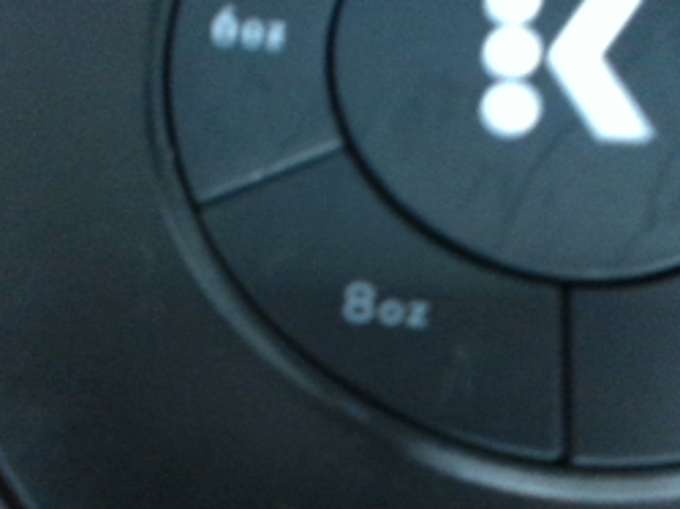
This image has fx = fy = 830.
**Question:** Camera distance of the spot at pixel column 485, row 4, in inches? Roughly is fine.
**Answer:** 3in

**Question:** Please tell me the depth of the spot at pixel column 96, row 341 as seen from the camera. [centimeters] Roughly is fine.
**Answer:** 6cm

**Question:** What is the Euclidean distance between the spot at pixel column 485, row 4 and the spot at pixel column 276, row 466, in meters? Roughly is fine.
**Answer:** 0.04m

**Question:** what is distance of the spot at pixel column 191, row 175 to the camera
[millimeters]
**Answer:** 69mm

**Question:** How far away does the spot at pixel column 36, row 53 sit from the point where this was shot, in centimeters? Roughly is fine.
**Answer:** 7cm

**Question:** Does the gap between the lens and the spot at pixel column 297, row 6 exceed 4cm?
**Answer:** yes

